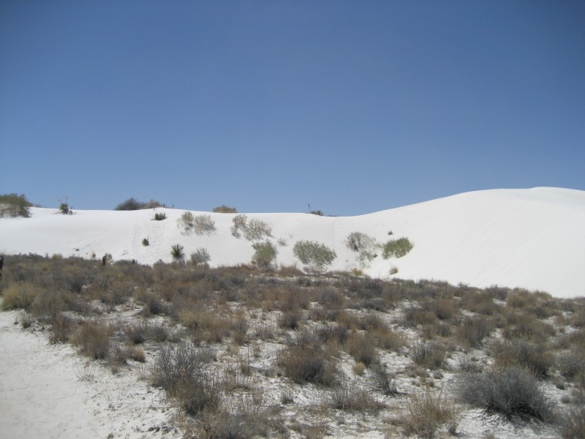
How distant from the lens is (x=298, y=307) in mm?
11703

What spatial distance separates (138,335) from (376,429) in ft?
17.2

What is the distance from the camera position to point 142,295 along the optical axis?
40.1ft

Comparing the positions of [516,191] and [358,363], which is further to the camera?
[516,191]

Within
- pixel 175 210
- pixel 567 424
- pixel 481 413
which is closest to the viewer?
pixel 567 424

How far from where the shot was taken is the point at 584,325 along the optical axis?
10586 millimetres

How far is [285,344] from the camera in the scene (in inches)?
323

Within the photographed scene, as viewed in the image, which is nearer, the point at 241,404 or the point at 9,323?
the point at 241,404

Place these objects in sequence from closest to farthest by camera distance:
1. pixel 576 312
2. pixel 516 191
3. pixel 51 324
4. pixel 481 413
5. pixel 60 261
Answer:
pixel 481 413 < pixel 51 324 < pixel 576 312 < pixel 60 261 < pixel 516 191

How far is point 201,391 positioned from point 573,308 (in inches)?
506

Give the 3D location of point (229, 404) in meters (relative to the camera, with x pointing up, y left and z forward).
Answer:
(-2.50, 0.85, 5.30)

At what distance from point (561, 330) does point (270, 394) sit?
842 cm

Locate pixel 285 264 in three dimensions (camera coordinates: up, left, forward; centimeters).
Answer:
(-360, 56, 3138)

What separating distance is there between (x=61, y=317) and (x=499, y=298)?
591 inches

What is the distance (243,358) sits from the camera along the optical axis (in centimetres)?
732

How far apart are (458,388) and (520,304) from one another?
31.1 feet

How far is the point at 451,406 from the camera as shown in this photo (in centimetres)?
533

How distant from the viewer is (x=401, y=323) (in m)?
10.5

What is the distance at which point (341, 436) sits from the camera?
15.5 feet

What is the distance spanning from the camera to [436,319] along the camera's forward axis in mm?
10898

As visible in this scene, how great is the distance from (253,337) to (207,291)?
5.10 m

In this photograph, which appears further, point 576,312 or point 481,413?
point 576,312

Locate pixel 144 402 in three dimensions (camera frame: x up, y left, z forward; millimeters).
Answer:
(-2586, 2098, 5559)
